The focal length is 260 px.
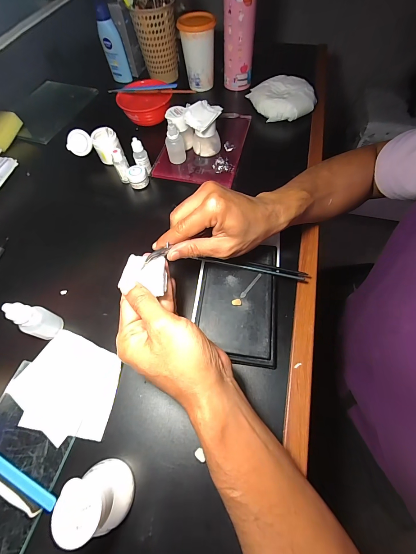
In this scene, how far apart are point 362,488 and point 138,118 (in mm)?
766

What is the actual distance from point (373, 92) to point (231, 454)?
4.258ft

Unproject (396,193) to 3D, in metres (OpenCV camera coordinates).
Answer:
(0.261, -0.117, 0.345)

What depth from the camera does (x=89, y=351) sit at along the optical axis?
1.091 ft

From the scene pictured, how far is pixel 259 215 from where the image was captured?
282mm

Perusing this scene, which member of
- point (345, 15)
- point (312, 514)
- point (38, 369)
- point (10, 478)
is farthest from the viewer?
point (345, 15)

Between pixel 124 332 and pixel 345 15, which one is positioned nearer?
pixel 124 332

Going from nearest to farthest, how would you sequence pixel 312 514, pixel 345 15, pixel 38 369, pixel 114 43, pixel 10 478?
pixel 312 514
pixel 10 478
pixel 38 369
pixel 114 43
pixel 345 15

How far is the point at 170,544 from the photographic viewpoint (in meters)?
0.26

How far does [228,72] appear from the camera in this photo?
20.84 inches

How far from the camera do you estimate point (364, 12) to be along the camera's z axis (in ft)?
2.25

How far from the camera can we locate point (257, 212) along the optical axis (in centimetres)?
28.1

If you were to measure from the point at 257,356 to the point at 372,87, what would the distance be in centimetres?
119.1

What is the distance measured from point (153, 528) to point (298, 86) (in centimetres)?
67.9

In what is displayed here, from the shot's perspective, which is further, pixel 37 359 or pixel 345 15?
pixel 345 15

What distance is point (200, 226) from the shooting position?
0.27m

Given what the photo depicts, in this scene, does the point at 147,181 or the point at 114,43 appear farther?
the point at 114,43

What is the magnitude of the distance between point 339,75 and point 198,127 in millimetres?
867

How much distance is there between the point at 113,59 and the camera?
0.55 meters

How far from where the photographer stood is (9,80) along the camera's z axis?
0.51 m

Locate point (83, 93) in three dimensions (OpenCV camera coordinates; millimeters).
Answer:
(-295, -434, 572)

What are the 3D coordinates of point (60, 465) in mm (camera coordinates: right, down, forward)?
(-147, 184, 288)

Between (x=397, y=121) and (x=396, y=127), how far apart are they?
31mm
